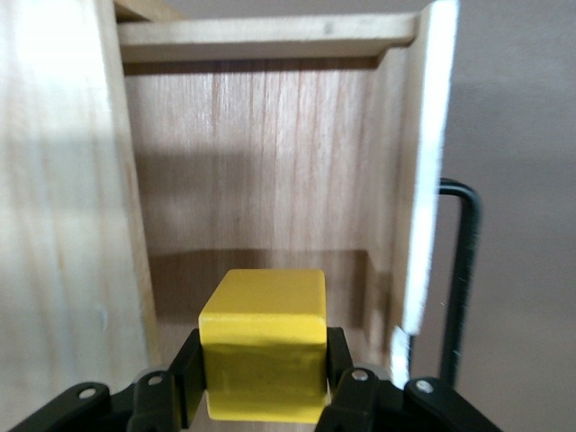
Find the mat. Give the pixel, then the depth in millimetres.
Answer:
No mat in view
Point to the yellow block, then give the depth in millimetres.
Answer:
[264, 345], 139 mm
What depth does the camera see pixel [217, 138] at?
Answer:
194 mm
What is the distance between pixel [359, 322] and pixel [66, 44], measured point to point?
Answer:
198 mm
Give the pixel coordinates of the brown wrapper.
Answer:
Can't see any brown wrapper
